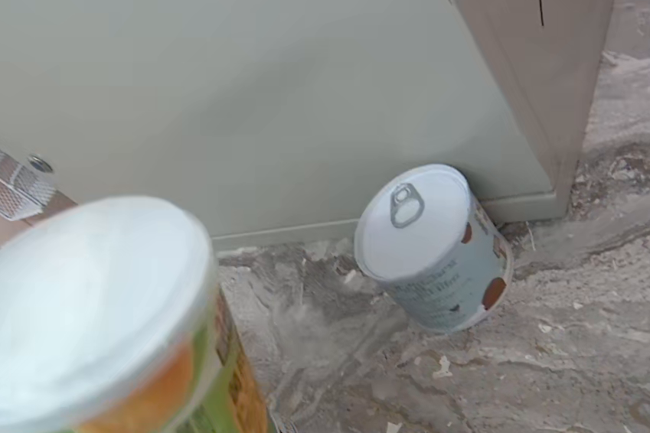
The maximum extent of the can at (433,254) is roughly 9.5 centimeters.
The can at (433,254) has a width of 6.6 centimeters.
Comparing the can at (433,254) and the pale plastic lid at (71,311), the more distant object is the can.
